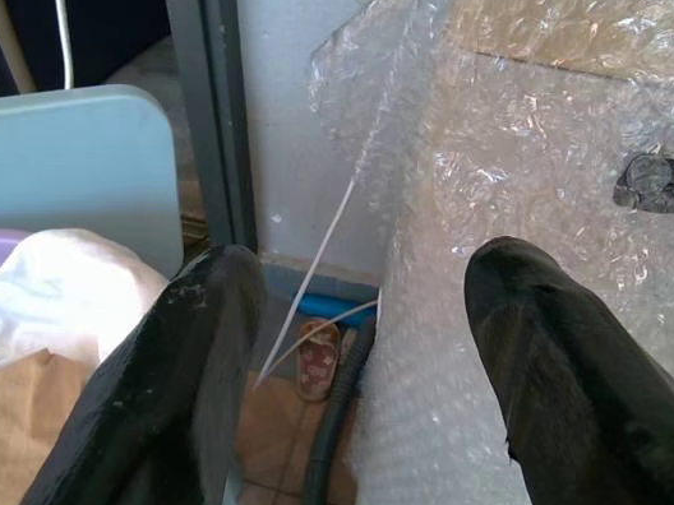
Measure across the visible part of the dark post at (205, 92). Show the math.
Physical size ≈ 9.2 cm
Endpoints: (183, 96), (243, 88)
Size in pixels = √((243 - 183)² + (96 - 88)²) = 61 px
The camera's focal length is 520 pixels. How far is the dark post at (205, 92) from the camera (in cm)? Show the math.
Depth = focal length × physical size / size in pixels = 520 × 9.2 / 61 = 78.4 cm
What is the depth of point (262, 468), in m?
0.849
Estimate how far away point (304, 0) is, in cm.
71.3
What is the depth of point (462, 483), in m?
0.236
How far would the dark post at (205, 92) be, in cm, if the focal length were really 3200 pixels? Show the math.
Depth = focal length × physical size / size in pixels = 3200 × 9.2 / 61 = 482.6 cm
